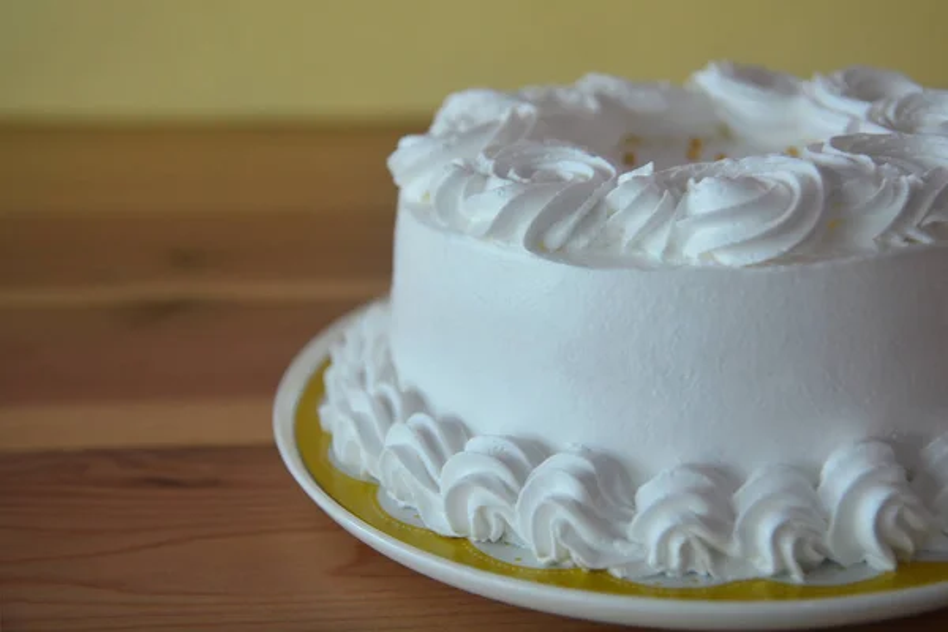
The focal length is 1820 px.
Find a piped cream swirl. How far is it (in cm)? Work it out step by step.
Location: (525, 193)
Edge pixels: (435, 206), (613, 182)
Span in the image = sqrt((613 - 435)**2 + (206 - 182)**2) = 180 px
Physical span ~ 4.5 cm
Depth = focal length * physical span / span in the image = 1820 * 4.5 / 180 = 45.5 cm
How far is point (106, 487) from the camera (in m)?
0.519
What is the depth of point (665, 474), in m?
0.438
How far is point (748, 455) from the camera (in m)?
0.440
